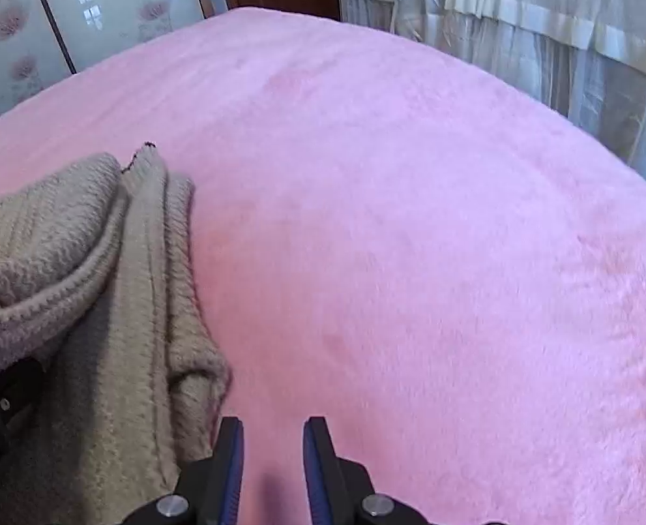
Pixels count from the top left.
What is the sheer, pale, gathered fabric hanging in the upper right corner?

A sheer curtain

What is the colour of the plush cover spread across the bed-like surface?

The cover is pink.

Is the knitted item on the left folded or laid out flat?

Folded over

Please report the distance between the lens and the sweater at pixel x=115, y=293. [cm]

16.6 cm

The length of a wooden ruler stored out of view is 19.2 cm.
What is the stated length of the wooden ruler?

19.2 cm

